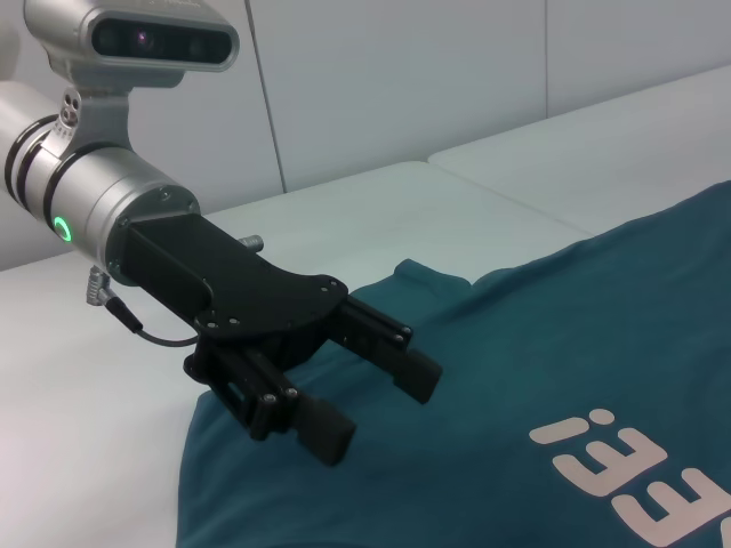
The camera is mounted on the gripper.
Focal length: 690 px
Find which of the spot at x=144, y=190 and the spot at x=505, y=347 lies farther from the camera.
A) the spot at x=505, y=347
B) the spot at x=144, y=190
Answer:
A) the spot at x=505, y=347
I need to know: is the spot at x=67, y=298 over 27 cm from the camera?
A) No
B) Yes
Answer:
B) Yes
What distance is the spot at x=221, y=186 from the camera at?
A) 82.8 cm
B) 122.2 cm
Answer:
A) 82.8 cm
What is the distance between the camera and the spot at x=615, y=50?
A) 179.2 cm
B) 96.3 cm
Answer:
B) 96.3 cm
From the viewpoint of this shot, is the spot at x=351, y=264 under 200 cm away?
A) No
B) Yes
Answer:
B) Yes
